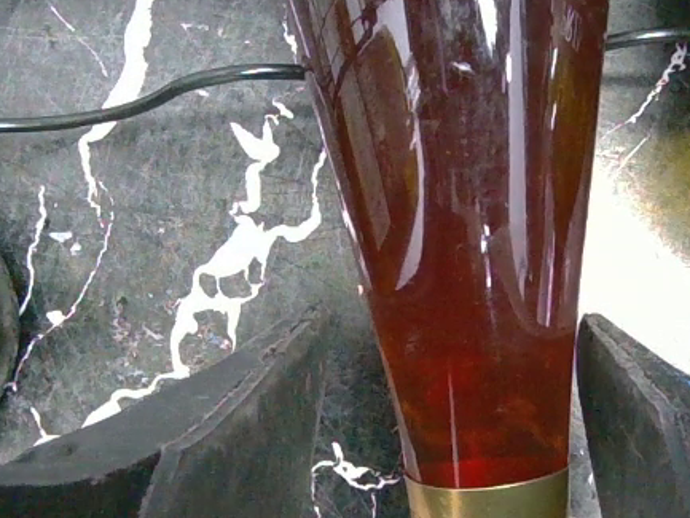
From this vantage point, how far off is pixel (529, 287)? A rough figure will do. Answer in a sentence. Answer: The distance between the camera and pixel (529, 287) comes out to 117 mm.
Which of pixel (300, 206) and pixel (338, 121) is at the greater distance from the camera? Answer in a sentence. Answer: Of the pair pixel (300, 206) and pixel (338, 121), the one farther out is pixel (300, 206).
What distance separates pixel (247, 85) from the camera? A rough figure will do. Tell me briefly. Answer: By my estimate, pixel (247, 85) is 177 mm from the camera.
